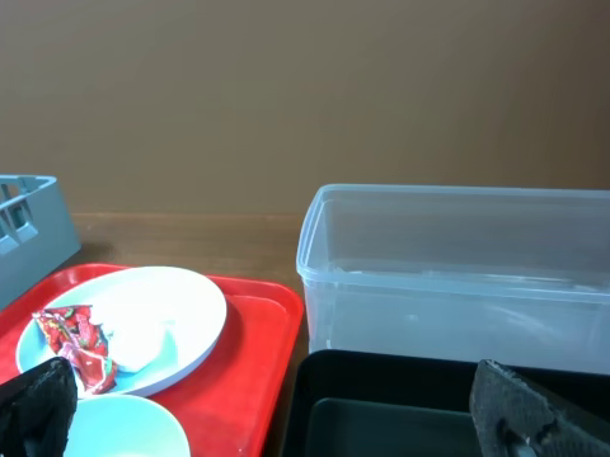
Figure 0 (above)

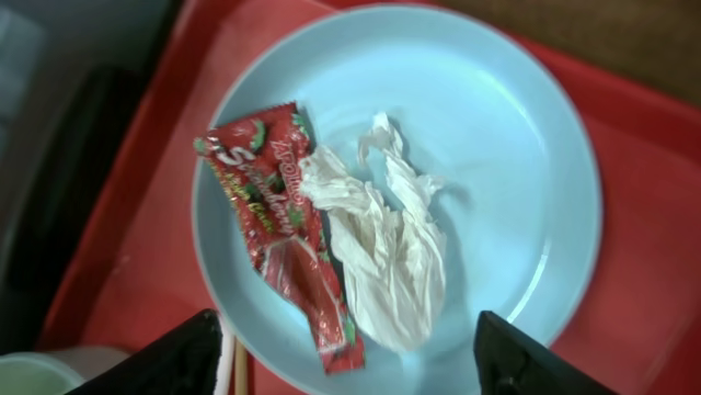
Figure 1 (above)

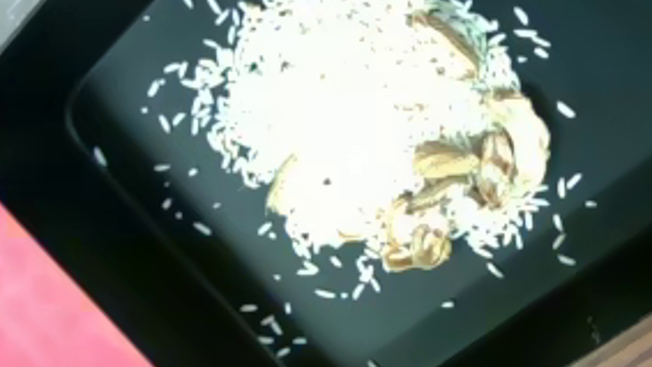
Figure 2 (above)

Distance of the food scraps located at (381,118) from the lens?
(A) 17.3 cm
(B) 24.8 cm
(B)

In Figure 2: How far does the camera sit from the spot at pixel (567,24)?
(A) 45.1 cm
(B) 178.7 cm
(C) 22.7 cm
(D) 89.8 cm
(C)

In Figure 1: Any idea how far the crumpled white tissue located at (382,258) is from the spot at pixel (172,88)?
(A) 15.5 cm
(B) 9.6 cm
(A)

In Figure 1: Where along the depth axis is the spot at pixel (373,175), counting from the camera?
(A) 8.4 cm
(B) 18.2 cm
(B)

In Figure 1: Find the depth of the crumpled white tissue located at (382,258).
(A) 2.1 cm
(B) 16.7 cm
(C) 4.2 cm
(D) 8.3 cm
(B)

